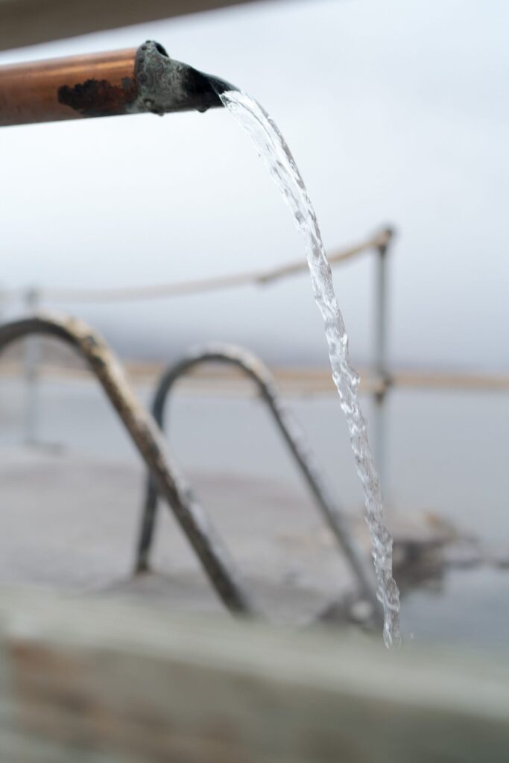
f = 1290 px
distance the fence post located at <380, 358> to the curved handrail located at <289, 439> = 3.7 ft.
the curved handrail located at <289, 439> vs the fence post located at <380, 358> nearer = The curved handrail.
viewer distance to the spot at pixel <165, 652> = 4.3 ft.
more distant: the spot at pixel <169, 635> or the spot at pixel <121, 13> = The spot at pixel <121, 13>.
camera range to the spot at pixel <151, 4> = 7.8 ft.
